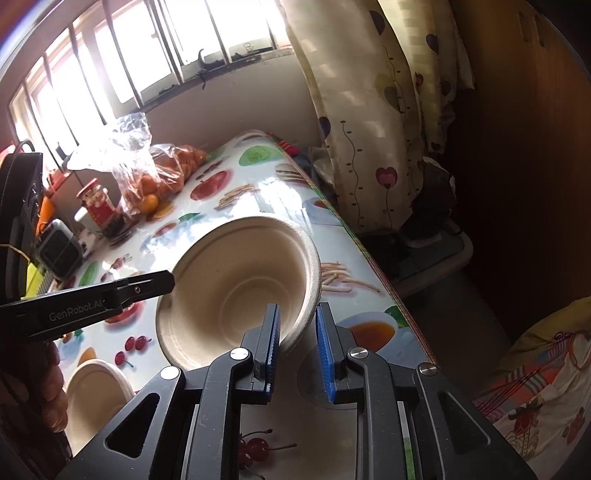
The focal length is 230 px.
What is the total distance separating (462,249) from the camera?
52.5 centimetres

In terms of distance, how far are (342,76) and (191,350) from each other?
43.2 centimetres

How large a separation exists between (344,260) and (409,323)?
79mm

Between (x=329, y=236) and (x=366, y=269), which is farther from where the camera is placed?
(x=329, y=236)

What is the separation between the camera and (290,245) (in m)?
0.164

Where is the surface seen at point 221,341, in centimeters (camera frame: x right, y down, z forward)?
(-5.8, 7.1, 16.3)

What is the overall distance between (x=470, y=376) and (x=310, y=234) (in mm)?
802

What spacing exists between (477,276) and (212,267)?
36.62 inches

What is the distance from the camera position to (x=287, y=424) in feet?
0.396

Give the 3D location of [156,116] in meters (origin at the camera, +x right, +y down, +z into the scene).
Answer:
(-0.389, -0.379, 0.470)

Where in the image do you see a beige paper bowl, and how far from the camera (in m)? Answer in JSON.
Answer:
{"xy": [236, 284], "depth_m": 0.197}

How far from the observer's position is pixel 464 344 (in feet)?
1.968

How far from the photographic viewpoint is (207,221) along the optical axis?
0.310m

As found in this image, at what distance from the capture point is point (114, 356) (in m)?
0.188

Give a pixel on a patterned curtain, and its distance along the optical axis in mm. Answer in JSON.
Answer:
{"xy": [369, 111], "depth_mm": 321}

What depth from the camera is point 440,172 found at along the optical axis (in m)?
0.481

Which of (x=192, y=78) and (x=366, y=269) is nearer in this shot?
(x=366, y=269)

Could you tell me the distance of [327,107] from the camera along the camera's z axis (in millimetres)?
354

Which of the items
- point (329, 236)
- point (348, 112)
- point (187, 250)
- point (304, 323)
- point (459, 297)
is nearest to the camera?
point (304, 323)
